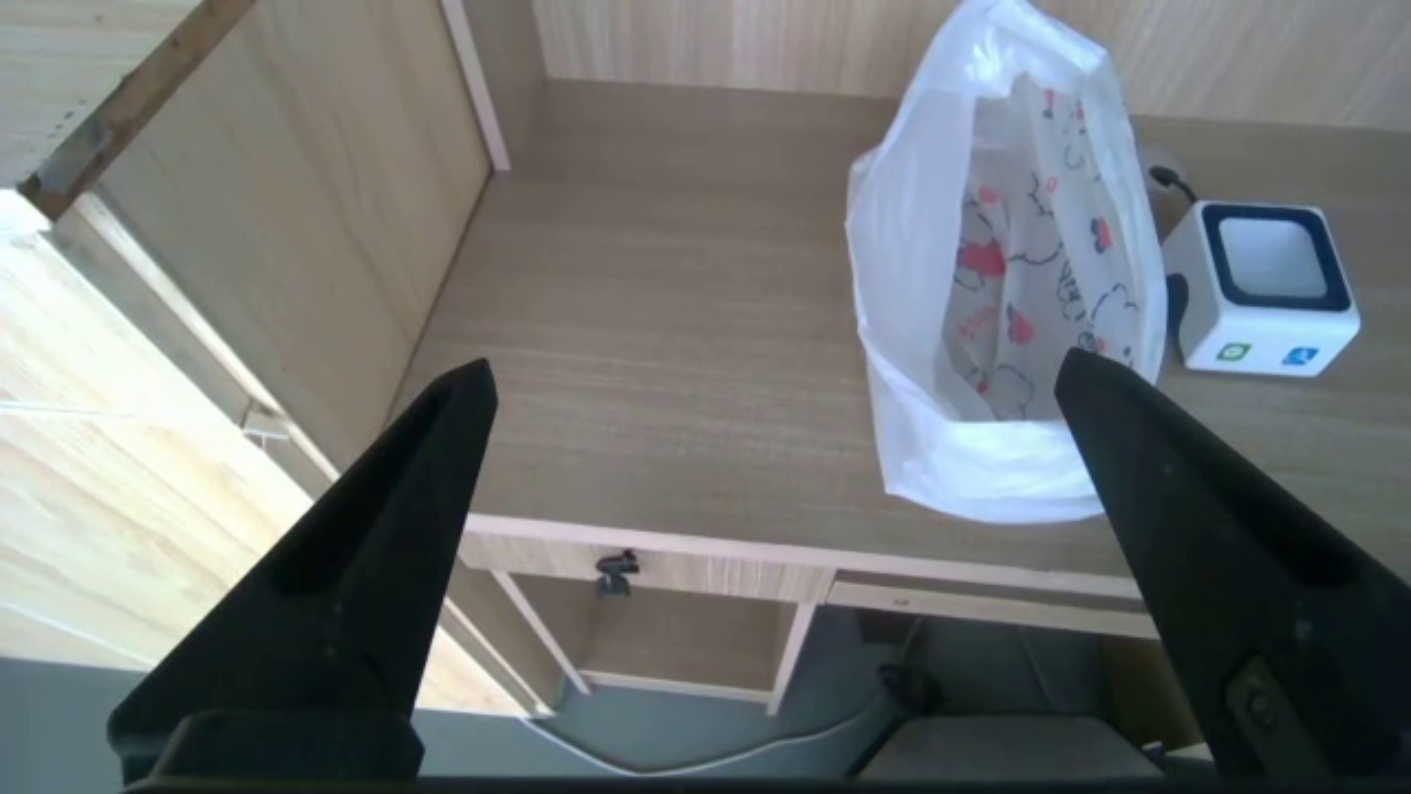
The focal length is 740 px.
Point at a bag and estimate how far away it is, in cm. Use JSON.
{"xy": [1002, 232], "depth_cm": 56.6}
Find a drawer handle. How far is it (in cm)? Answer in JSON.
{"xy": [614, 565], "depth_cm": 48.0}
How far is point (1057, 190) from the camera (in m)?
0.513
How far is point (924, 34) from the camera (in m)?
0.623
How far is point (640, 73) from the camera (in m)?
0.689
